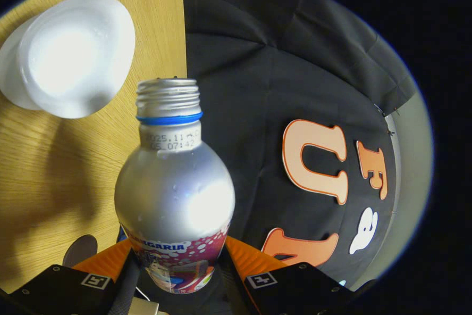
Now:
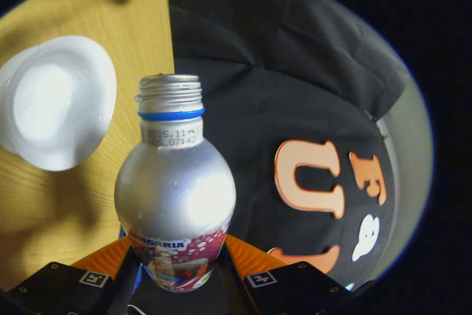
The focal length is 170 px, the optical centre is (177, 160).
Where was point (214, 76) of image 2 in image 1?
[226, 51]
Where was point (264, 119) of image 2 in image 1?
[274, 96]
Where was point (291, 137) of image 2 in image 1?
[300, 116]
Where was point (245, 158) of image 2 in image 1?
[253, 133]
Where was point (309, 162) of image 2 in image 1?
[317, 143]
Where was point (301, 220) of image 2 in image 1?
[304, 202]
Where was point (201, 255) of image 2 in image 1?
on the gripper
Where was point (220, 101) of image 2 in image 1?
[231, 75]
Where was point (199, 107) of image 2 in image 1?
moved
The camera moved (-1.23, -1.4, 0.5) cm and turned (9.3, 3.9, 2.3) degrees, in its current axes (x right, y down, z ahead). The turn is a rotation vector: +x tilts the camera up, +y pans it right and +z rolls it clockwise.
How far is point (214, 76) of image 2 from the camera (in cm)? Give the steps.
In image 1: (226, 51)
Lens distortion: too large to triangulate
Estimated depth: about 48.5 cm
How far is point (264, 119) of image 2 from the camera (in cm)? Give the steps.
In image 1: (274, 96)
Lens distortion: too large to triangulate
Estimated depth: about 46.2 cm
